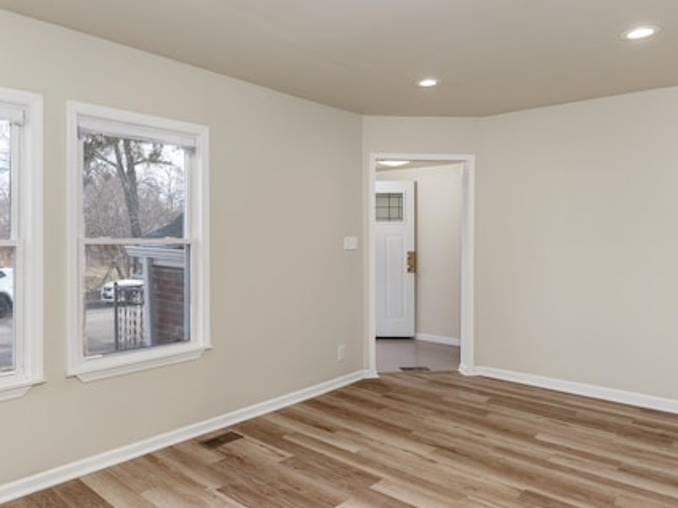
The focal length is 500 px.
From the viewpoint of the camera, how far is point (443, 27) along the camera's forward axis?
2879mm

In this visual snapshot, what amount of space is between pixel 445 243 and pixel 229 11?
4754 mm

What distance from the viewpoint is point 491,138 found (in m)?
5.04

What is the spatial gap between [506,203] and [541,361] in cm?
151

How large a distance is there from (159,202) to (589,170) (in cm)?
362

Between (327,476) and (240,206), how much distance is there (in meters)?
1.95

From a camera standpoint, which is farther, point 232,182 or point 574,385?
point 574,385

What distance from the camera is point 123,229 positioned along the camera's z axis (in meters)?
3.08

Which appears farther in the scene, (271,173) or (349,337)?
(349,337)

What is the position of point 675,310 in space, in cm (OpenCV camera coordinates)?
(263, 45, 424)

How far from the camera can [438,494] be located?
9.17 feet

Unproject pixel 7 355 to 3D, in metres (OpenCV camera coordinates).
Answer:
(-1.81, 0.55, 2.59)

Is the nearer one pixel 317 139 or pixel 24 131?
pixel 24 131

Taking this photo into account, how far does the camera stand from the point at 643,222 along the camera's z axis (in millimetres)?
4342

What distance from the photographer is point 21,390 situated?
2.55 metres

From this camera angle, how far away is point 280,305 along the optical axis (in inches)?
162

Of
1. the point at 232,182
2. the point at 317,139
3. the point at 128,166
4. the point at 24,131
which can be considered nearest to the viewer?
the point at 24,131

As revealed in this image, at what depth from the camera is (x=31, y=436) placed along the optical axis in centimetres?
260

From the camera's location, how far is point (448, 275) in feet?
22.1

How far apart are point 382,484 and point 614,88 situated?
138 inches

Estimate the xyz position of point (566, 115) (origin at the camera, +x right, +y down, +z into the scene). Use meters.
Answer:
(2.00, -1.23, 4.66)

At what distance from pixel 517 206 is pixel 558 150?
606 mm

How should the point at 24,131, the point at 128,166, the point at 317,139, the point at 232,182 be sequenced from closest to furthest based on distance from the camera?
the point at 24,131 → the point at 128,166 → the point at 232,182 → the point at 317,139
